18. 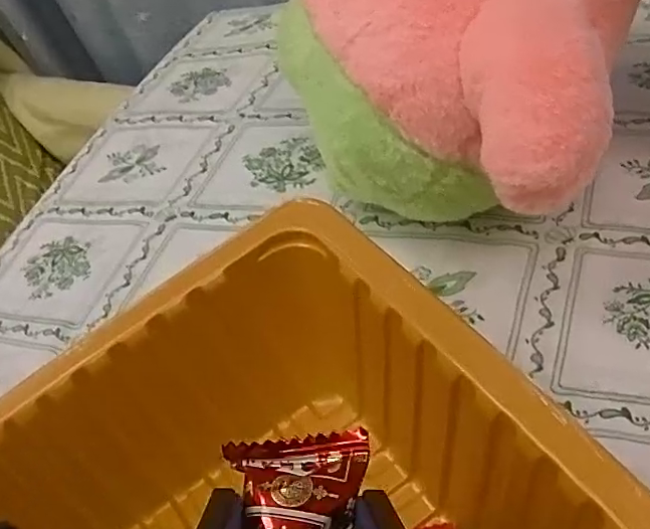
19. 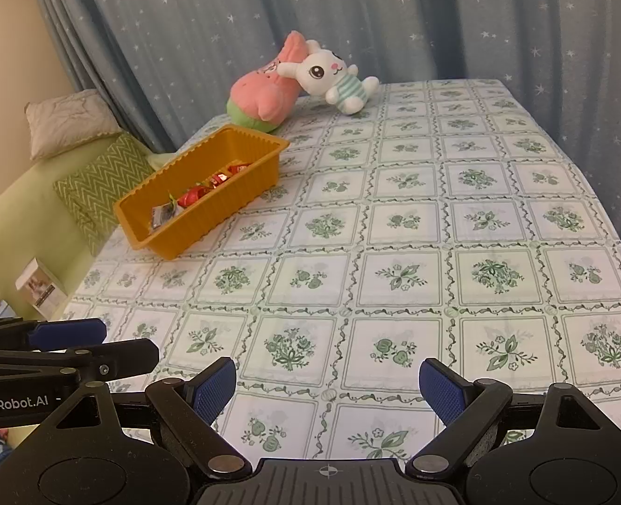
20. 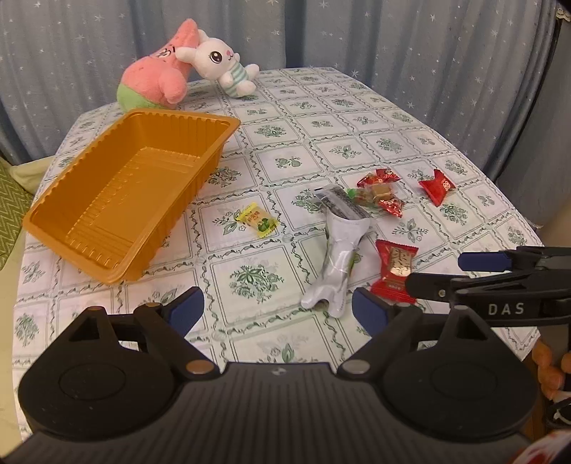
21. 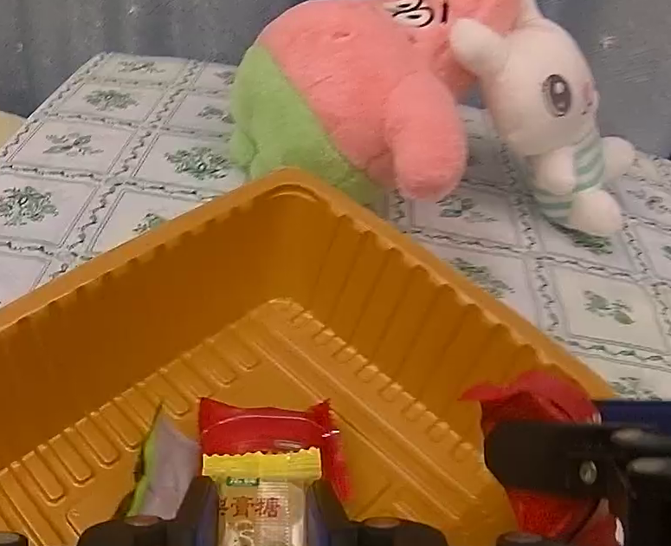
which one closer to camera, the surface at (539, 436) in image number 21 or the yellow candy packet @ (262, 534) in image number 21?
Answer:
The yellow candy packet @ (262, 534) in image number 21
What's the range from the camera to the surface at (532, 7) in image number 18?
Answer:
9.6 in
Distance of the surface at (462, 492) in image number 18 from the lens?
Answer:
8.4 in
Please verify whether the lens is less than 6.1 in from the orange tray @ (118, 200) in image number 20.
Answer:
No
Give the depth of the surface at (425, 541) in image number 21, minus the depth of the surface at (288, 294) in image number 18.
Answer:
-6.3 in
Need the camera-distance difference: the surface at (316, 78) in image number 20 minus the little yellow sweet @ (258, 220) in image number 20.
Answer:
13.3 in
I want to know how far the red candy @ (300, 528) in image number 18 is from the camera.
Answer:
5.3 in
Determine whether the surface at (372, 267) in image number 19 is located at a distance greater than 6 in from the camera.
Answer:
Yes
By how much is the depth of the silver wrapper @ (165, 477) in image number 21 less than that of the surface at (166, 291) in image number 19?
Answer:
7.9 in
